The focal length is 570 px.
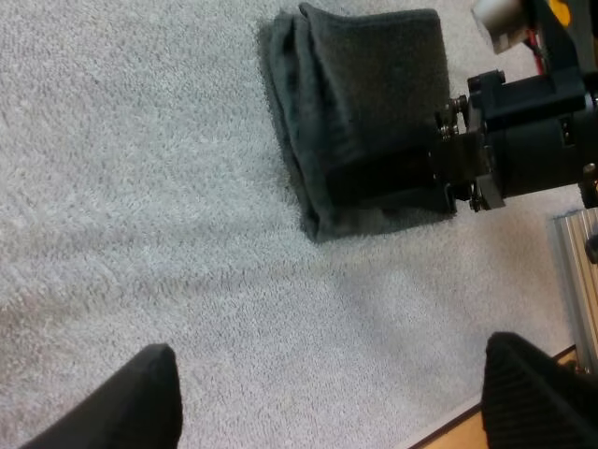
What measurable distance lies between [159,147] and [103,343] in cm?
10.2

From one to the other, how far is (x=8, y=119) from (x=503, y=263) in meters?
0.385

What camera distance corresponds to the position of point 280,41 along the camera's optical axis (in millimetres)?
352

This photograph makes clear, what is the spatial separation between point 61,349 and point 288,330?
0.125 m

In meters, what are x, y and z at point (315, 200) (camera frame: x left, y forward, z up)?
(-0.002, 0.348, 0.021)

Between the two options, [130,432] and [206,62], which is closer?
[130,432]

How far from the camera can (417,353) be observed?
0.397 metres

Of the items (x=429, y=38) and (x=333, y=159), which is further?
(x=429, y=38)

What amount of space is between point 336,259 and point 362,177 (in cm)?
8.2

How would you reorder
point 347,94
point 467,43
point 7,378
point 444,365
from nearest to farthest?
point 7,378 → point 347,94 → point 444,365 → point 467,43

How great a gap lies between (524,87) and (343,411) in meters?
0.208

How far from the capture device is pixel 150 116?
0.294 m

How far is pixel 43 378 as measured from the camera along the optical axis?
0.241 m

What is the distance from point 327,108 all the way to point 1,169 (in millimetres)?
188

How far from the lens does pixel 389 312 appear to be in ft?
1.264

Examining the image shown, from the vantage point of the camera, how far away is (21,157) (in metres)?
0.251

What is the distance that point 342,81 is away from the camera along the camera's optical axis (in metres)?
0.360

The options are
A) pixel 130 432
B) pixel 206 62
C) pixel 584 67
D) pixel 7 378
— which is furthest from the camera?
pixel 206 62

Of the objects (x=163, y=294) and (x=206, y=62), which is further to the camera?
(x=206, y=62)

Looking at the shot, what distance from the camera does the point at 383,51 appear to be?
15.25 inches

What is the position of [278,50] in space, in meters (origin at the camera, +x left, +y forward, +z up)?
(0.020, 0.350, 0.113)

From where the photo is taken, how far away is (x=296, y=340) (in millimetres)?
331

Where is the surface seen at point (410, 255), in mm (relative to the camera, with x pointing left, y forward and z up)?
(-72, 410, -15)
